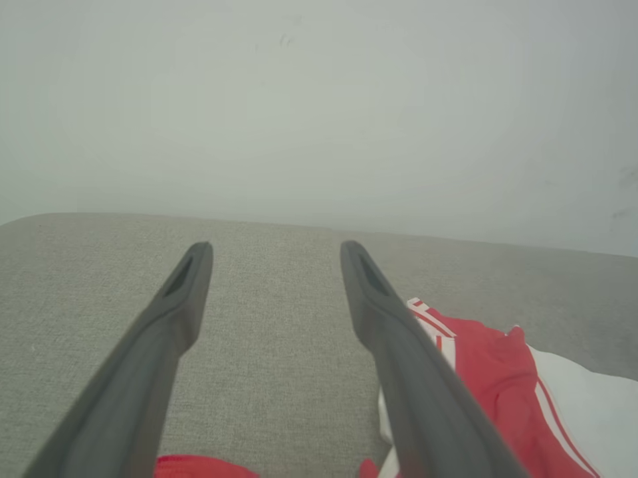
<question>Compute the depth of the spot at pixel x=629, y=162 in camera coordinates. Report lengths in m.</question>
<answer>approx. 0.664 m</answer>
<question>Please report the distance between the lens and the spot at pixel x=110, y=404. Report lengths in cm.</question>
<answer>approx. 5.4 cm</answer>
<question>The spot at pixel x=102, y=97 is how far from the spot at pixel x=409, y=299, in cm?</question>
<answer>approx. 57.5 cm</answer>
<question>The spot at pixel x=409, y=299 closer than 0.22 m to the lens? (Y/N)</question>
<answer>N</answer>
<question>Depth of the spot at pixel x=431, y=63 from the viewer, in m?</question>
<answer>approx. 0.541 m</answer>
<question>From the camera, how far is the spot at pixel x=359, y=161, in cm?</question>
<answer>approx. 60.9 cm</answer>
